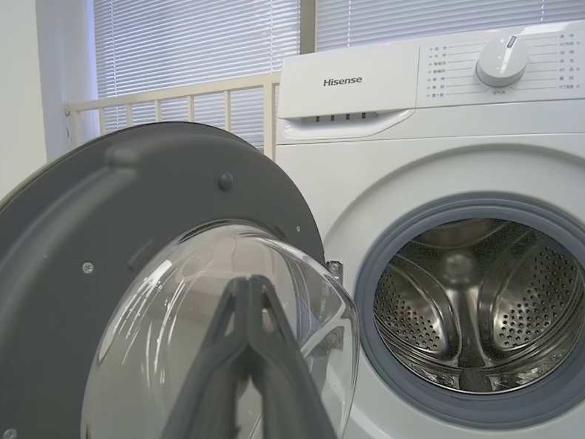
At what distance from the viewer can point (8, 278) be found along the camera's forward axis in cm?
15.2

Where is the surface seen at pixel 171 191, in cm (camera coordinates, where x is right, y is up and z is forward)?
(-8.0, 1.8, 23.1)

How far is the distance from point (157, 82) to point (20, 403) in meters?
1.435

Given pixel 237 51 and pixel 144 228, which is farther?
pixel 237 51

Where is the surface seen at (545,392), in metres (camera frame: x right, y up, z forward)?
(0.318, -0.218, 0.466)

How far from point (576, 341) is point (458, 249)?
312 mm

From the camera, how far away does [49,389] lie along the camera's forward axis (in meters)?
0.155

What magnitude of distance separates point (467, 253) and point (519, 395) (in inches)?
12.79

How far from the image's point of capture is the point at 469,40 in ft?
1.428

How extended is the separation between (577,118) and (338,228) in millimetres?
295

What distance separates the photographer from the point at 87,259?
18.2cm

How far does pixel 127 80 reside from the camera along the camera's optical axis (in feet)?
4.588

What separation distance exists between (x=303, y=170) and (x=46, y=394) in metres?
0.394

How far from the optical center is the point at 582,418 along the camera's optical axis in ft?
1.473

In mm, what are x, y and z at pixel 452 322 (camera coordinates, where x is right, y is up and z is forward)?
(337, -218, 786)

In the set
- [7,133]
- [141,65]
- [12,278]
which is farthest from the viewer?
[141,65]

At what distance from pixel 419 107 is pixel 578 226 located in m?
0.227

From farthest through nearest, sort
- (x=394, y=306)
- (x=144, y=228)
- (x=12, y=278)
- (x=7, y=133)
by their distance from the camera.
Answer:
(x=7, y=133)
(x=394, y=306)
(x=144, y=228)
(x=12, y=278)

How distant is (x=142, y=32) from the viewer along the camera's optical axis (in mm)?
1364

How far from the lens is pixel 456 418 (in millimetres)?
497

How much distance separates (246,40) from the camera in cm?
125.1

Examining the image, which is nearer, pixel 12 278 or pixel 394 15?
pixel 12 278

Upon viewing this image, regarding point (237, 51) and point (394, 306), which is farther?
point (237, 51)
